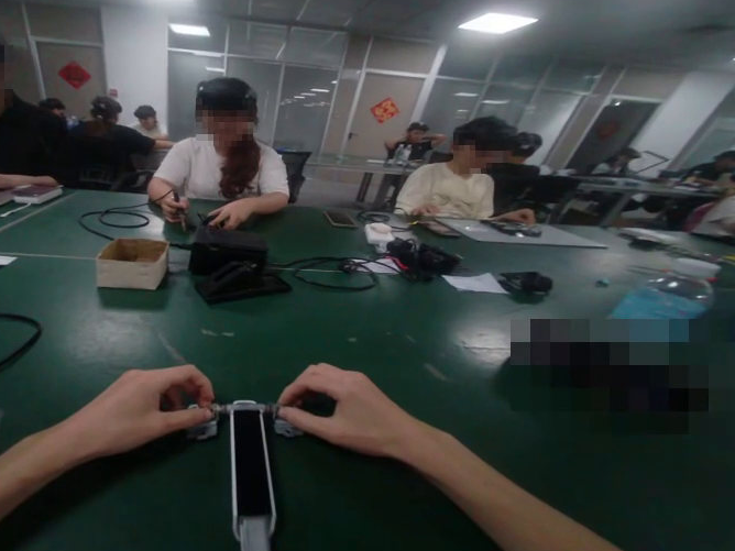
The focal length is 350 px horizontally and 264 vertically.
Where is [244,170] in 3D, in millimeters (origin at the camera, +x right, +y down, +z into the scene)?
(-370, -436, 1003)

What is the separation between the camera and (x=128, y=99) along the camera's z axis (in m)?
2.880

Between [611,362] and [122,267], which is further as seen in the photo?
[611,362]

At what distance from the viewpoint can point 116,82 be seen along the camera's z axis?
2.751 m

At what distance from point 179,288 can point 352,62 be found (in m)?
4.935

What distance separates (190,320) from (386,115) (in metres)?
5.088

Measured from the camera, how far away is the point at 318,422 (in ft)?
1.041

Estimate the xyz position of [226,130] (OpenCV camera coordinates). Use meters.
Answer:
(-0.403, -0.573, 0.932)

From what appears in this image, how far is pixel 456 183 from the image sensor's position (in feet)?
4.917

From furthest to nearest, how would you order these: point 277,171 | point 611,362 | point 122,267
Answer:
point 277,171 → point 611,362 → point 122,267

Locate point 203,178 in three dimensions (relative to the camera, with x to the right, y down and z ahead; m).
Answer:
(-0.500, -0.407, 0.984)

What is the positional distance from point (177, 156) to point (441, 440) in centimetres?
110.6

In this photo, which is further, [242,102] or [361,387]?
[242,102]

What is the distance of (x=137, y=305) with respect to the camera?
1.488 ft

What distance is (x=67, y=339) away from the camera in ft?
1.135

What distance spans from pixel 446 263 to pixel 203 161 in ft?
2.639

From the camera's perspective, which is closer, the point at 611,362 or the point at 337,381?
the point at 337,381

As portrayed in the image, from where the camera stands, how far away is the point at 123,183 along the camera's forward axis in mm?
1813

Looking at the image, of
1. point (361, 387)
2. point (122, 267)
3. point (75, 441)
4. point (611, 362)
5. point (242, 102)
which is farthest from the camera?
point (242, 102)

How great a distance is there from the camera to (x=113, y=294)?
460 millimetres

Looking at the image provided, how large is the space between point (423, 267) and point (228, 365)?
0.513 m

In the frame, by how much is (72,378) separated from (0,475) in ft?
0.507

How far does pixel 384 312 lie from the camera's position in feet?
1.979
